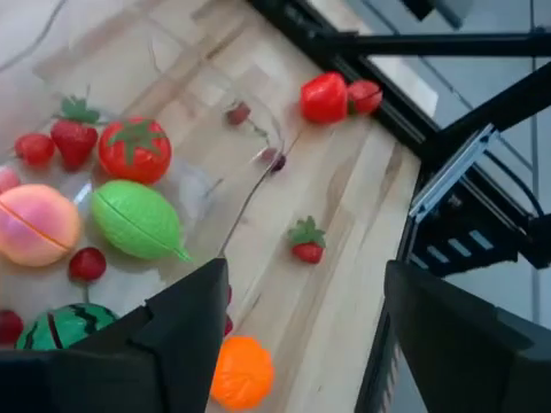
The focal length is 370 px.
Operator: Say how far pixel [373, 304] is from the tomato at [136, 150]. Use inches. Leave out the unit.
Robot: 11.3
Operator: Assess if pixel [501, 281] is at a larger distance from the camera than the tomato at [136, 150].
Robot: yep
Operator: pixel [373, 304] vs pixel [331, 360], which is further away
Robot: pixel [373, 304]
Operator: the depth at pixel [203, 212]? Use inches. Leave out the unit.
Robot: 13.4
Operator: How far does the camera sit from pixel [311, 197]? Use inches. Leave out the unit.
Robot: 16.4
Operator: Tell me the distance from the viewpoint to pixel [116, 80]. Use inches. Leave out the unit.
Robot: 13.6
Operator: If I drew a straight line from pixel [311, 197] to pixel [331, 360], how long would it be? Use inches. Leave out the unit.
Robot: 6.7
